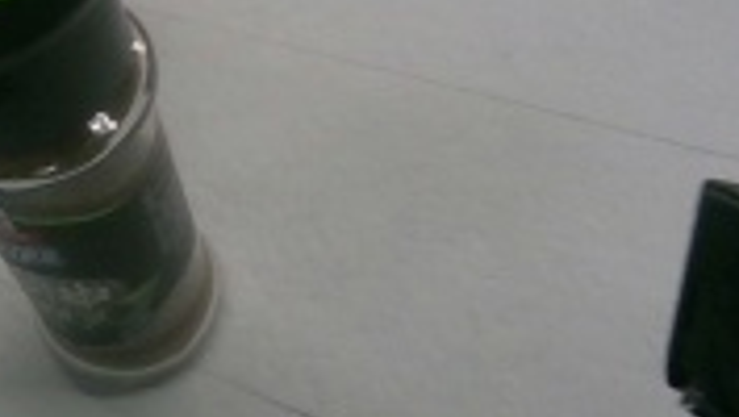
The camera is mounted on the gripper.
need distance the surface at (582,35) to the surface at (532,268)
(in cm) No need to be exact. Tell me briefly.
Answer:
Estimated: 7 cm.
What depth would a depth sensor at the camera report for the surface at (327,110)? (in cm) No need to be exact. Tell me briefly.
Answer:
I'd estimate 23 cm.
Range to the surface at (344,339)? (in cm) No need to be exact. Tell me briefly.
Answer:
Roughly 20 cm.
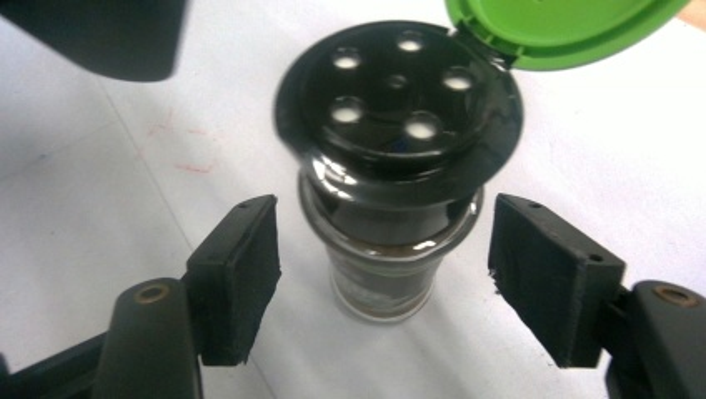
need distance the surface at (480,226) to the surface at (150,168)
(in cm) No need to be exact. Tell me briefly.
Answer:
Estimated: 16 cm.
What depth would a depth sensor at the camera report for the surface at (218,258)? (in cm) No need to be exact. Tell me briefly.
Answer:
I'd estimate 7 cm.
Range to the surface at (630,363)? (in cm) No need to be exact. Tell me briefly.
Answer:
Roughly 6 cm.
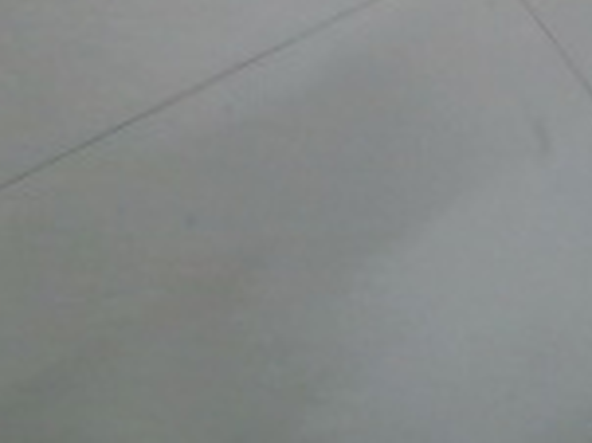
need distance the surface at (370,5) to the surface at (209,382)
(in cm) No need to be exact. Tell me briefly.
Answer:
Estimated: 9 cm.
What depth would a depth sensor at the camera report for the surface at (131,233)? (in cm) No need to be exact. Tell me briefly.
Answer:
I'd estimate 17 cm.
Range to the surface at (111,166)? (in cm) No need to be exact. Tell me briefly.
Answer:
Roughly 17 cm.
